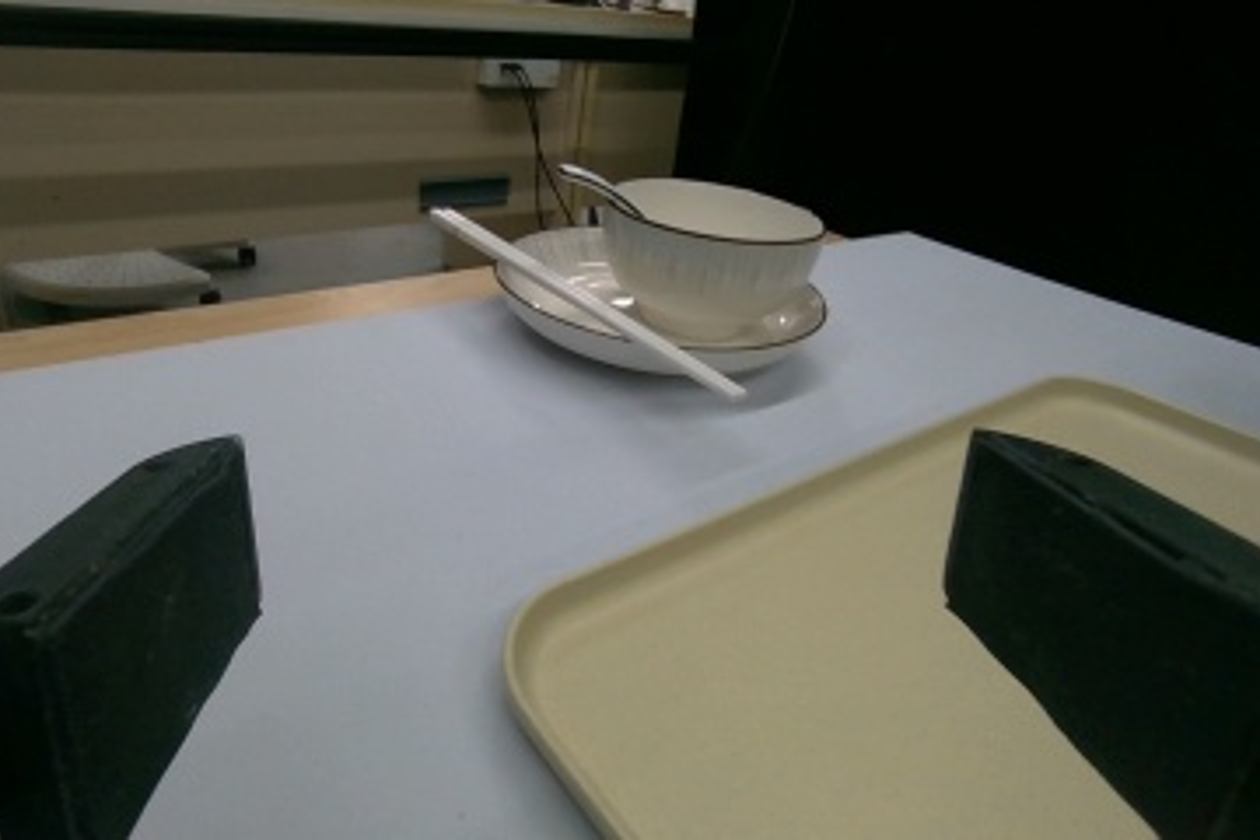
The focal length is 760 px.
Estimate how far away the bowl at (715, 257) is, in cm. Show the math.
Real size ≈ 10.5 cm
Edge pixels: (604, 226), (804, 292)
Apparent size = √((804 − 604)² + (292 − 226)²) = 211 px
Distance from the camera = focal length × real size ÷ apparent size = 760 × 10.5 ÷ 211 = 37.8 cm
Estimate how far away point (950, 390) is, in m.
0.395
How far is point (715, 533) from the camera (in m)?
0.258
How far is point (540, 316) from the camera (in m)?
0.360
